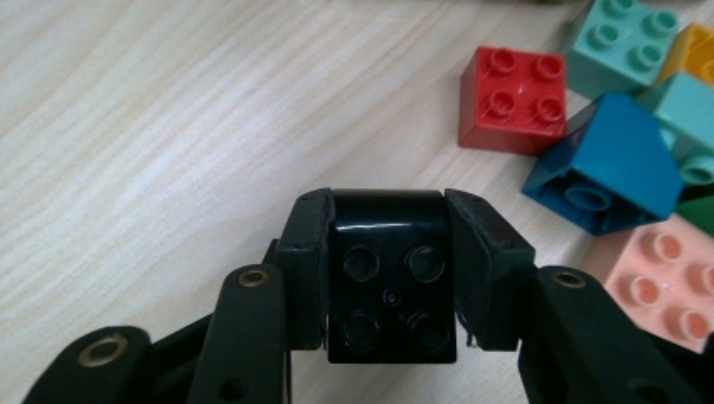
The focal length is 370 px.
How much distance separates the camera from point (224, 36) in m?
0.149

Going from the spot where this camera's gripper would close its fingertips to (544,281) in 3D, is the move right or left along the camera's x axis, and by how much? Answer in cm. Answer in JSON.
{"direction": "right", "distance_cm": 2.7}

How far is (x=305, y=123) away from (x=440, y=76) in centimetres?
5.8

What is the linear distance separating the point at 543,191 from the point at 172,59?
153 mm

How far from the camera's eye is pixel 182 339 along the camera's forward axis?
67 millimetres

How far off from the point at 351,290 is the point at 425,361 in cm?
2.5

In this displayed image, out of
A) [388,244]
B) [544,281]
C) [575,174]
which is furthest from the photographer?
[575,174]

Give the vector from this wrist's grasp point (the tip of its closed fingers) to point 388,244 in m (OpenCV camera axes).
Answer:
(-0.002, 0.003, -0.022)

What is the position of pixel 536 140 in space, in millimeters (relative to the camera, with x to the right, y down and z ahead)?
(63, -22, 128)

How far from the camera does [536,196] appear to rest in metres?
0.135

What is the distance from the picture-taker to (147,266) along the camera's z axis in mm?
126

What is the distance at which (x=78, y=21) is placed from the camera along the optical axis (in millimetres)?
148

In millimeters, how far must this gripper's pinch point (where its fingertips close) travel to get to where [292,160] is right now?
47

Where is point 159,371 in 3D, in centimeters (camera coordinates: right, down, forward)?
(-3.4, 2.9, 6.3)

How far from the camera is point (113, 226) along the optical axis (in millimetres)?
129

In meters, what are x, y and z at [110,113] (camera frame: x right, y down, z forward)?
(-0.095, -0.034, 0.139)

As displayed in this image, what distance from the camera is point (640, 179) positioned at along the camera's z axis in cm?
10.7

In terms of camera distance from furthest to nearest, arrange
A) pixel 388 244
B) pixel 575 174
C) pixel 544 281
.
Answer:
1. pixel 575 174
2. pixel 388 244
3. pixel 544 281

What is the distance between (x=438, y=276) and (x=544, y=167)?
0.214 ft

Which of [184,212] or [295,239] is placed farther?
[184,212]

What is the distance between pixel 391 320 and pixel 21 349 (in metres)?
0.123

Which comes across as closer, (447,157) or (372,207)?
(372,207)

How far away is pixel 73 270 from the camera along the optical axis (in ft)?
0.409

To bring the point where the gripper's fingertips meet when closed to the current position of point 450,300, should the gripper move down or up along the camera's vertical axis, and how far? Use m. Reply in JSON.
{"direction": "down", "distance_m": 0.017}

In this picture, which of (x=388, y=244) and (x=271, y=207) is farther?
(x=271, y=207)

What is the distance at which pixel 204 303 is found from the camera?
0.407 feet

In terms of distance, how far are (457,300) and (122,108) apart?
0.457 feet
